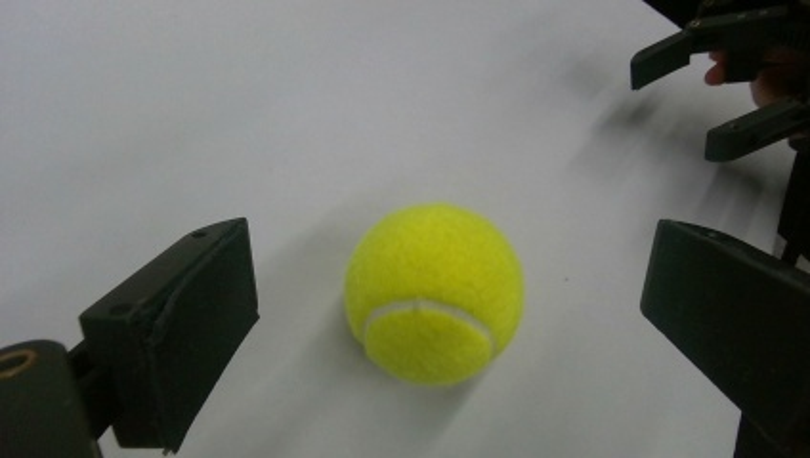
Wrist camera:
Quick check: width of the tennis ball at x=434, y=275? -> 2.4 in
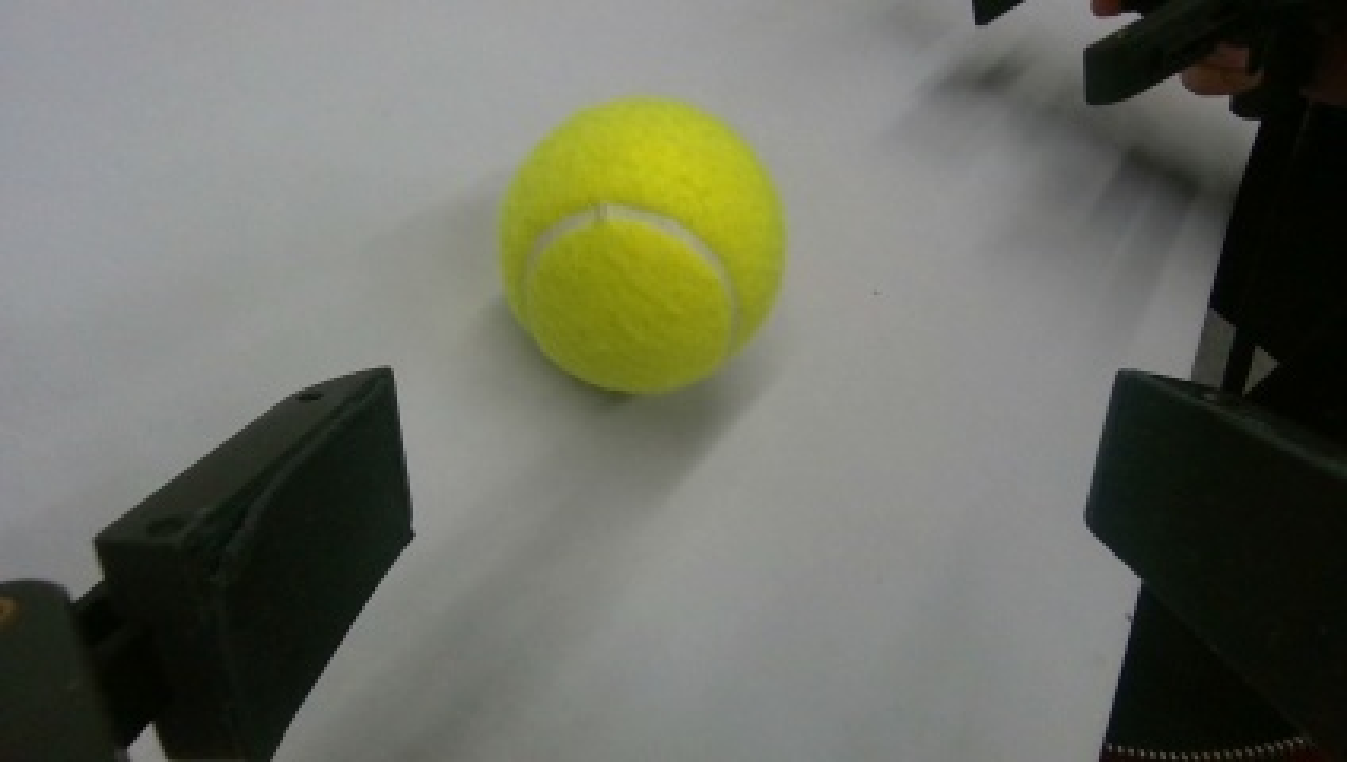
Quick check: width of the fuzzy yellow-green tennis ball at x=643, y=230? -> 2.3 in
